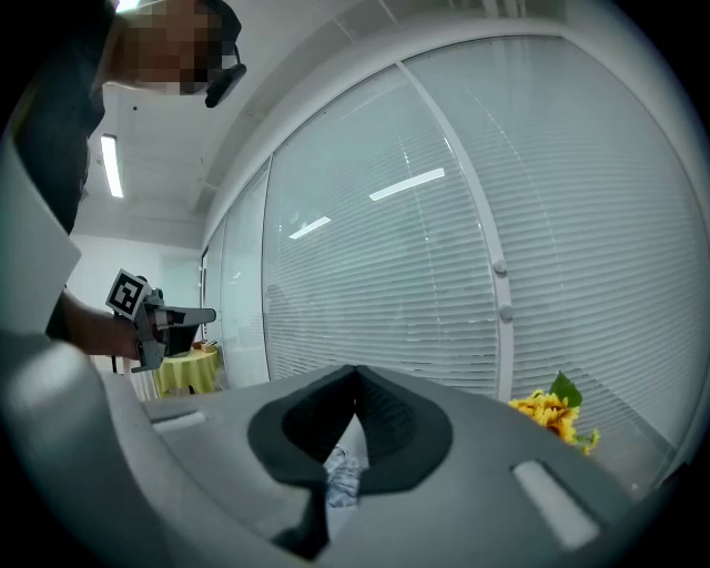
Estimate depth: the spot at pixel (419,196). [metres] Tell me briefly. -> I'd say 0.473 m.
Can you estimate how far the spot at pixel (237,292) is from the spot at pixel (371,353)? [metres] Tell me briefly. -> It comes to 1.239 m.
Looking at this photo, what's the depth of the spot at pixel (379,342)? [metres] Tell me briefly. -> Maybe 0.525 m.
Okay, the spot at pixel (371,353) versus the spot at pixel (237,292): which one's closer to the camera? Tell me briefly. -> The spot at pixel (371,353) is closer.
